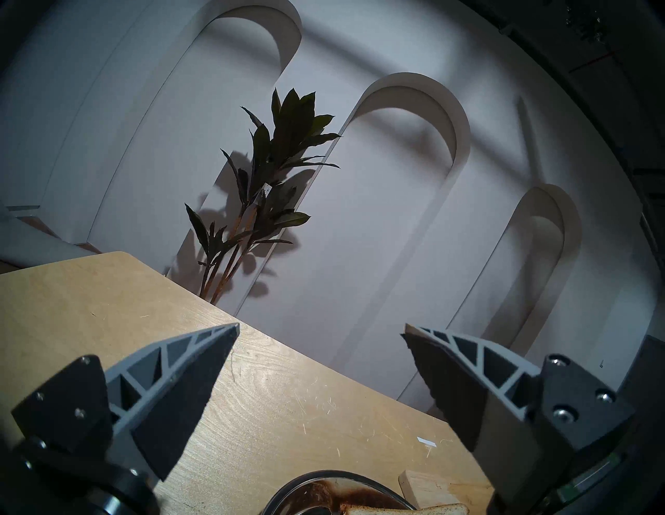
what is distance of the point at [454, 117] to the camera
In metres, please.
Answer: Close to 1.645 m.
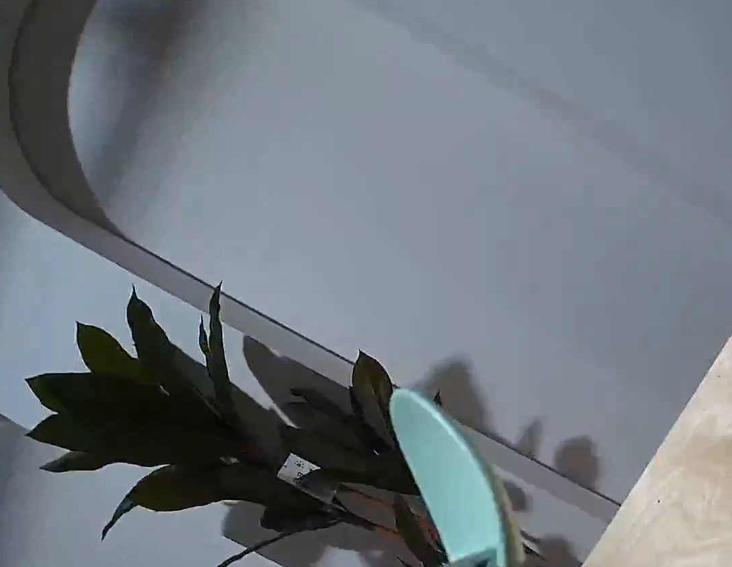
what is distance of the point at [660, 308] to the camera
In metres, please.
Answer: Close to 1.578 m.
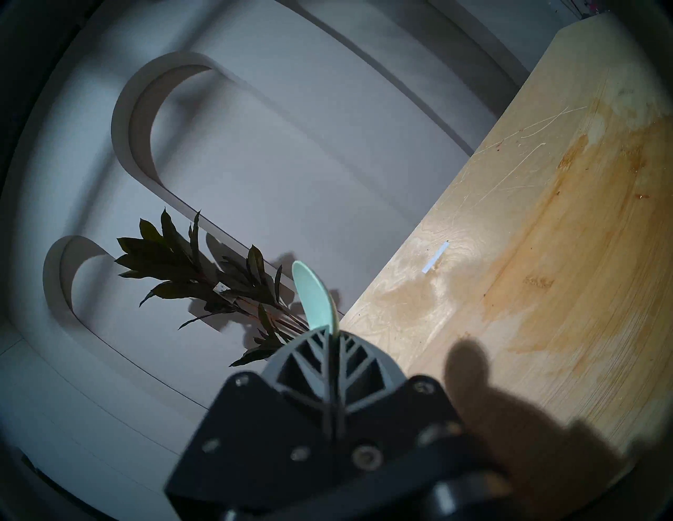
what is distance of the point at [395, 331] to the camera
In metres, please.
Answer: Close to 0.268 m.
